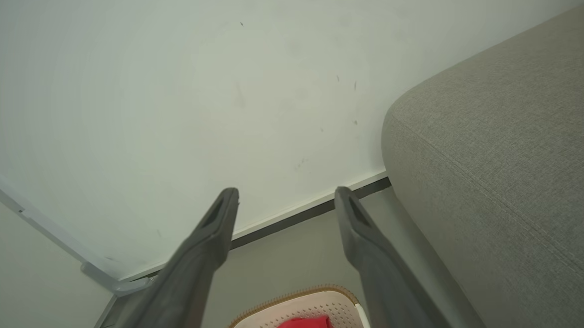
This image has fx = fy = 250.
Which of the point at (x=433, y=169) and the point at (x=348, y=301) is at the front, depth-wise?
The point at (x=433, y=169).
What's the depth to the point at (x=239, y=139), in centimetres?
Roughly 68.1 cm.
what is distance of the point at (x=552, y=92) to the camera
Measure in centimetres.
Roughly 27.0 cm.
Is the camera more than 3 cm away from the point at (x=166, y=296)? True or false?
True.
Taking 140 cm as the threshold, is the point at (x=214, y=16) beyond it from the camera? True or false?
False.
